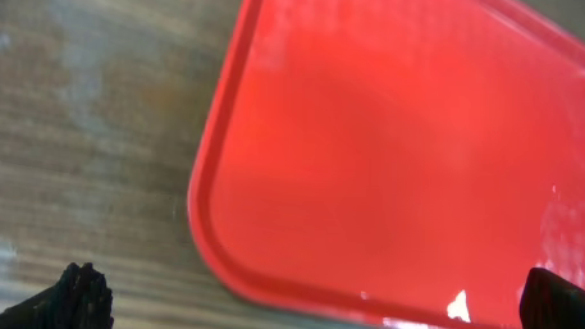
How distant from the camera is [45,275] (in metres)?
0.18

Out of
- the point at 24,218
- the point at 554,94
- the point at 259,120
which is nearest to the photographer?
the point at 24,218

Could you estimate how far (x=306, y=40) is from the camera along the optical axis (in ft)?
0.88

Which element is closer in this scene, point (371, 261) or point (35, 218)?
point (35, 218)

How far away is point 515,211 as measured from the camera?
1.007 feet

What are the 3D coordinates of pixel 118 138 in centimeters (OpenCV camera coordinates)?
(-8.3, -1.2, 20.3)

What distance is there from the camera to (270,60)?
0.25m

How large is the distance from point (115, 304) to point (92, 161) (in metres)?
0.06

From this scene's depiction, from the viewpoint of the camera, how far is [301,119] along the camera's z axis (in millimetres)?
248

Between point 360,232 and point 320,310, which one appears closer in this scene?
point 320,310

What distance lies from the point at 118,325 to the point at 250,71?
14.5 centimetres

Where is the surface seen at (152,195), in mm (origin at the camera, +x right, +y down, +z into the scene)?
(-66, 14, 203)

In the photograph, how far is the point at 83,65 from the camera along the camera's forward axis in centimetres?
20.5

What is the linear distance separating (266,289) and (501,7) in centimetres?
33.4

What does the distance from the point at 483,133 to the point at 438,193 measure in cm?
7.6

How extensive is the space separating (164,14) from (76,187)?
10.5cm

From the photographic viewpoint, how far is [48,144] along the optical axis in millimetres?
190

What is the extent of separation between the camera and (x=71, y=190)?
189mm

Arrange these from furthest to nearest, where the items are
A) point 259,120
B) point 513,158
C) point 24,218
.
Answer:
point 513,158, point 259,120, point 24,218

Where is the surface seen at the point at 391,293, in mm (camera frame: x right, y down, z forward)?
(58, 75, 242)

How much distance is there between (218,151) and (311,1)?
131 mm

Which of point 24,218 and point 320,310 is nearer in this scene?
point 24,218

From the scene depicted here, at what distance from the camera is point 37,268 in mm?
177
